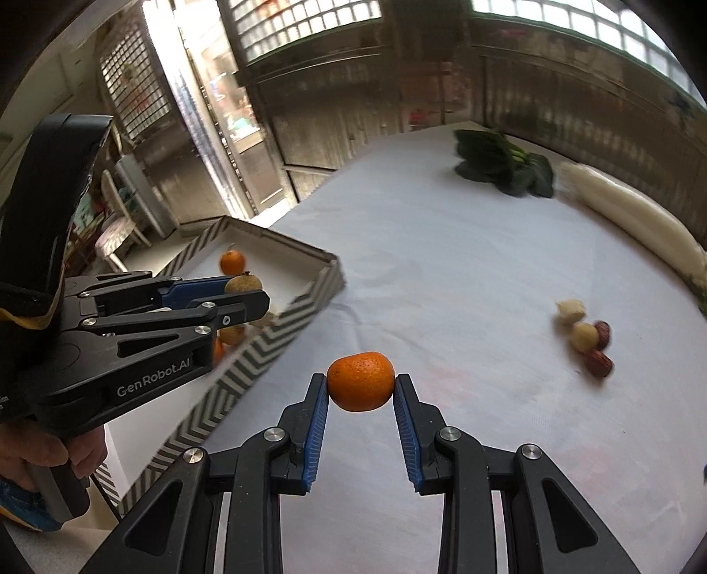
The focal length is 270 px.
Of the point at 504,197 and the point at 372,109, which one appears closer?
the point at 504,197

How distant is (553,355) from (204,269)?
15.96 inches

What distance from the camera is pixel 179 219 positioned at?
198.5 cm

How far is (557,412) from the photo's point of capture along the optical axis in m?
0.153

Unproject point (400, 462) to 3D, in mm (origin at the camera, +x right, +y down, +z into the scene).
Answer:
(29, 100, 162)

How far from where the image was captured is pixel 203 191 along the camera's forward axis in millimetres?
1625

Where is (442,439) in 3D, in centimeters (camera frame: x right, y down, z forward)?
(2.6, 3.8, 7.4)

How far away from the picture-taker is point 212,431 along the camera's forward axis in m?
0.193

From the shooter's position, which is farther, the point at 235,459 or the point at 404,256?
the point at 404,256

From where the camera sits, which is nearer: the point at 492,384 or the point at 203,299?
the point at 203,299

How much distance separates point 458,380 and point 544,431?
0.264ft

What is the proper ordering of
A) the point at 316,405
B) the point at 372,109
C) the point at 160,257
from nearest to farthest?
the point at 316,405, the point at 372,109, the point at 160,257

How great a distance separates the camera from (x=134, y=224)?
77.76 inches

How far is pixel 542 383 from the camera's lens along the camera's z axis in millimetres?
169

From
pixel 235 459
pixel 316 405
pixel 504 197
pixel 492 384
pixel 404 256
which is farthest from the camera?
pixel 504 197

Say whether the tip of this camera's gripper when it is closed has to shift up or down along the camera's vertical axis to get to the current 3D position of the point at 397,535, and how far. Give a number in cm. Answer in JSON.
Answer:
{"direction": "down", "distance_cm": 10.7}

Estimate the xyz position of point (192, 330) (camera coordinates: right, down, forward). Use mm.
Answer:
(-67, 7, 97)

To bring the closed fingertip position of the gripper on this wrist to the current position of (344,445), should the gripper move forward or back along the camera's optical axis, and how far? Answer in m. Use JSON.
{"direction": "forward", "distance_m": 0.046}

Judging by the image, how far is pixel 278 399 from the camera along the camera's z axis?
20.4cm

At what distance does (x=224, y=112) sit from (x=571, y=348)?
208.8cm

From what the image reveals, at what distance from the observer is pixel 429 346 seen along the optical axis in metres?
0.209

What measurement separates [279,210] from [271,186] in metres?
0.237

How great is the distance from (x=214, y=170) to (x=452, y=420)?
6.454 ft

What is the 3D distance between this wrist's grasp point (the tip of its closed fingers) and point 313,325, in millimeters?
122

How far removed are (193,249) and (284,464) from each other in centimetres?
34.9

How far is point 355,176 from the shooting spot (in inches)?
15.73

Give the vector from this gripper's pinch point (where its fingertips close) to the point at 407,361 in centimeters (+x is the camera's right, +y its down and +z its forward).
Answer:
(3.8, 0.1, 7.6)
